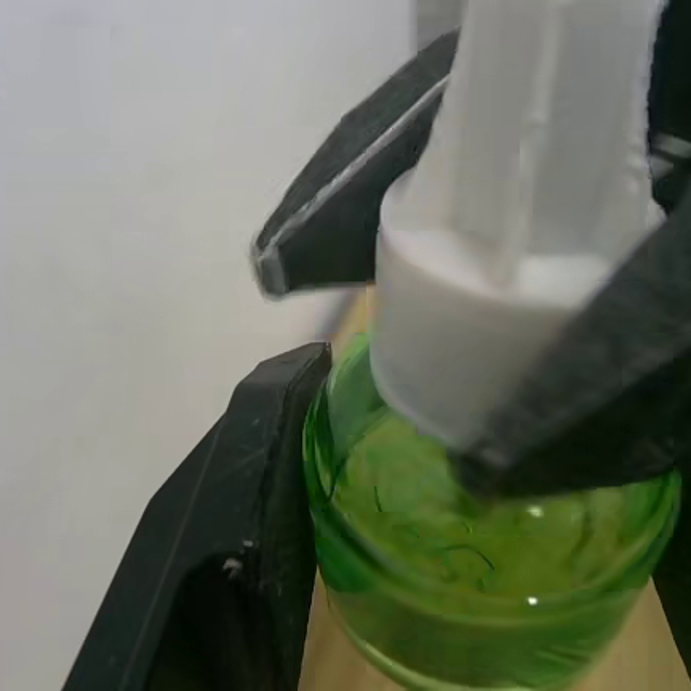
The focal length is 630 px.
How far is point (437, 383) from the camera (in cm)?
6.4
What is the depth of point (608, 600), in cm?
6.7
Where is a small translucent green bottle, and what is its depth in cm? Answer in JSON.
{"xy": [482, 549], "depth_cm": 6.5}
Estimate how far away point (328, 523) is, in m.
0.068
